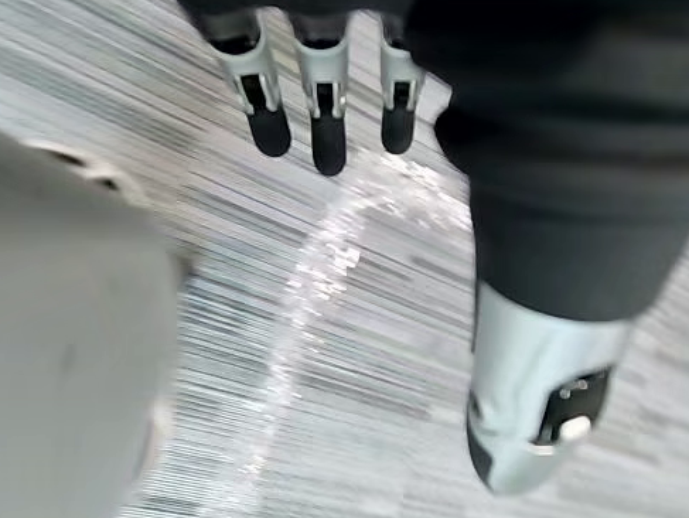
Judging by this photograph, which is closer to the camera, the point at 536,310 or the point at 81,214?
the point at 536,310

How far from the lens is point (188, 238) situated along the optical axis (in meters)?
0.47

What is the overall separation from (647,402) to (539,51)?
36.36 inches

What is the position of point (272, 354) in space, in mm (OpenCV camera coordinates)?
(-83, 111, 509)

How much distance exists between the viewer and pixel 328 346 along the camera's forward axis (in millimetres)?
532

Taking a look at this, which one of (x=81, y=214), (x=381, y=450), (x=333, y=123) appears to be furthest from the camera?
(x=381, y=450)

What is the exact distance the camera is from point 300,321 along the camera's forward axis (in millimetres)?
520

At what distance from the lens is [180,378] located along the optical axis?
48.0cm

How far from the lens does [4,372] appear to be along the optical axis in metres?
0.12

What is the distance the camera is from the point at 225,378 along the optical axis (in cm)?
49.2

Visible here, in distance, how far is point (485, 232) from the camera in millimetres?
68

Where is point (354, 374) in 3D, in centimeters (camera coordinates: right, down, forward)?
(1.3, 14.5, 54.3)

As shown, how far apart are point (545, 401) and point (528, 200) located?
0.04 metres

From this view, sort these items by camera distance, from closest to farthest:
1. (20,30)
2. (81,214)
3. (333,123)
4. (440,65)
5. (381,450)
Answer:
(440,65)
(81,214)
(333,123)
(20,30)
(381,450)

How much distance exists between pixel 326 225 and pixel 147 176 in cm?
20.1

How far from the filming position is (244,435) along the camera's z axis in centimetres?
50.0

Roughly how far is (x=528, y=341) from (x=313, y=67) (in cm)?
13.6

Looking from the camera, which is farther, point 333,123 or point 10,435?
point 333,123

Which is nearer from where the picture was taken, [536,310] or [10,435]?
[536,310]

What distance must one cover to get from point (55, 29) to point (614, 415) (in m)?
0.95

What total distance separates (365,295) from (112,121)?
0.34 m

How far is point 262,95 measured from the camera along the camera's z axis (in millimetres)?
161

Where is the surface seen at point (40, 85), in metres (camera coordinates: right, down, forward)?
(-0.294, -0.168, 0.427)
